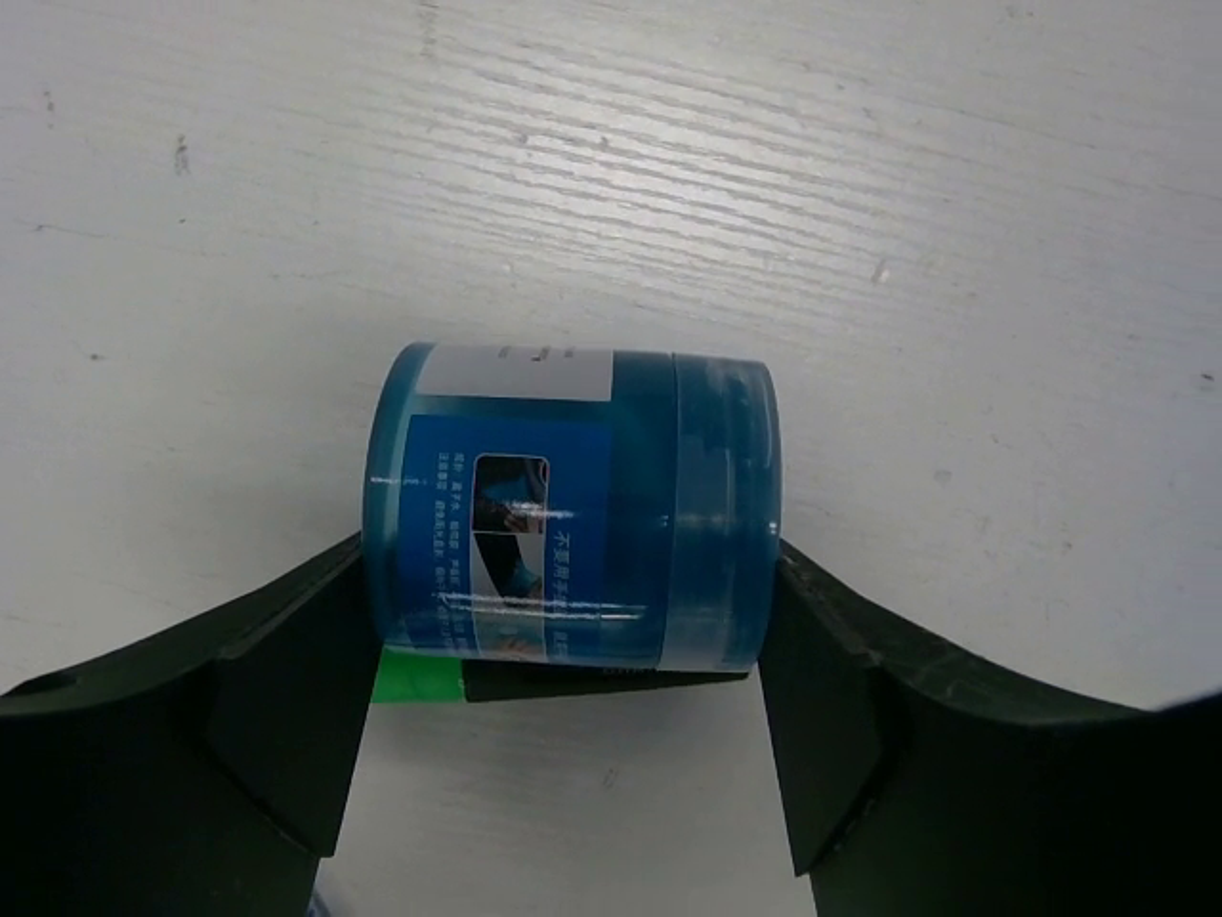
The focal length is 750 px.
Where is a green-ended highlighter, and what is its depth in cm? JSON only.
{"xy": [421, 675], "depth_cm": 18.9}
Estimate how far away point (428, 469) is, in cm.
13.0
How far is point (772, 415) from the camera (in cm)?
14.0
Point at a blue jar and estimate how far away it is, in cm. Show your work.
Location: (573, 507)
Edges: (363, 499), (780, 521)
Span in the image = √((780 - 363)² + (521 - 499)²) = 418 px
Real span ≈ 7.4 cm
Distance = focal length · real span / span in the image = 750 · 7.4 / 418 = 13.3 cm
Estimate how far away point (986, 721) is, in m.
0.059
